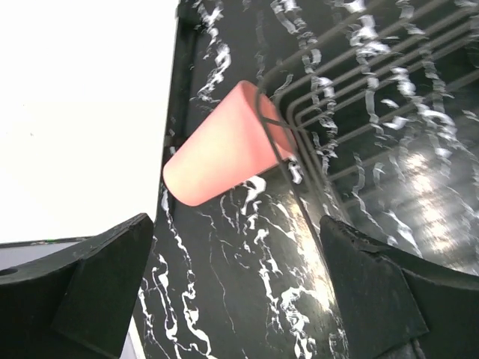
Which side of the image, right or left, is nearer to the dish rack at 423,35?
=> Right.
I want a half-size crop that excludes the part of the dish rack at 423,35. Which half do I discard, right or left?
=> Right.
